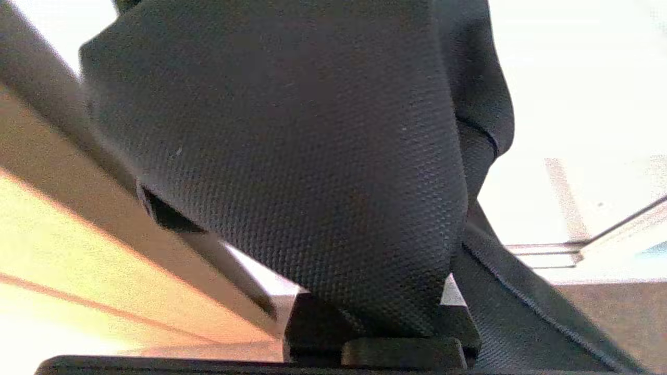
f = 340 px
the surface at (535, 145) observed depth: 0.609 metres
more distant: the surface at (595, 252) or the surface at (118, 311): the surface at (595, 252)
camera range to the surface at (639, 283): 0.978 metres
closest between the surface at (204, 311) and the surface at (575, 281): the surface at (204, 311)
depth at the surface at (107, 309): 0.437 metres
